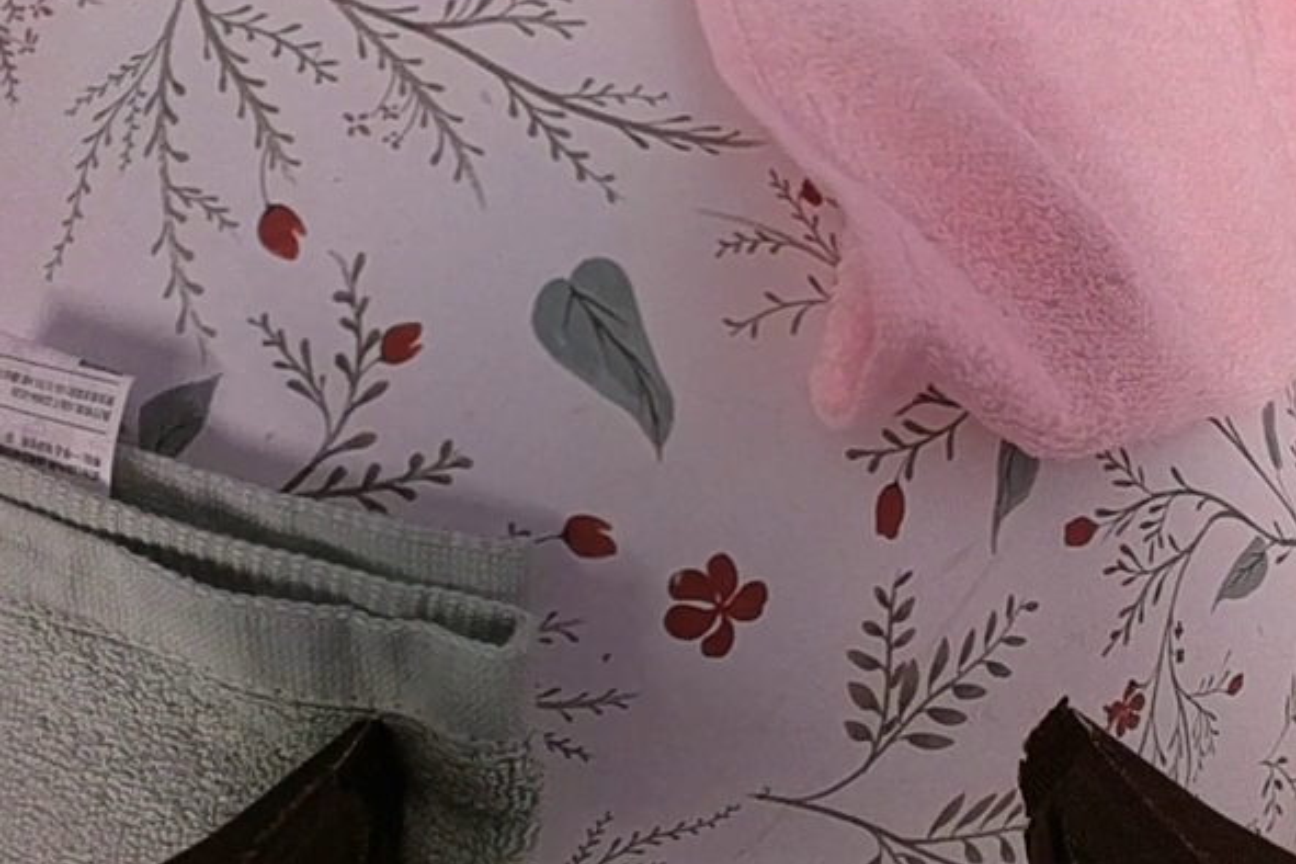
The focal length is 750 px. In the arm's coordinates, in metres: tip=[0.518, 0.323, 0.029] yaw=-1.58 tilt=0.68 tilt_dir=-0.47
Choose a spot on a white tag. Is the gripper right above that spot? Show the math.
White tag: at (60, 402)
Spot straight below the gripper: (672, 729)
Gap right in the image ≈ -0.098 m
Gap up in the image ≈ 0.050 m
Image right, in the arm's axes = (cos(yaw), sin(yaw)) = (cos(-1.58), sin(-1.58)) = (-0.009, -1.000)
Image up, in the arm's axes = (-sin(yaw), cos(yaw)) = (1.000, -0.009)
Move = gap right × image right + gap up × image up = -0.098 × (-0.009, -1.000) + 0.050 × (1.000, -0.009) = (0.051, 0.098) m
New position = tip + move = (0.518, 0.323) + (0.051, 0.098) = (0.569, 0.421) m
Distance to move = √(0.051² + 0.098²) = 0.110 m
Lined up (within 0.02 m)? 0.110 ≥ 0.02, so no
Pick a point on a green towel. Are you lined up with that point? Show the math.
Green towel: at (202, 626)
Spot straight below the gripper: (672, 729)
Gap right in the image ≈ -0.071 m
Gap up in the image ≈ 0.018 m
Image right, in the arm's axes = (cos(yaw), sin(yaw)) = (cos(-1.58), sin(-1.58)) = (-0.009, -1.000)
Image up, in the arm's axes = (-sin(yaw), cos(yaw)) = (1.000, -0.009)
Move = gap right × image right + gap up × image up = -0.071 × (-0.009, -1.000) + 0.018 × (1.000, -0.009) = (0.019, 0.071) m
New position = tip + move = (0.518, 0.323) + (0.019, 0.071) = (0.537, 0.394) m
Distance to move = √(0.019² + 0.071²) = 0.073 m
Lined up (within 0.02 m)? 0.073 ≥ 0.02, so no
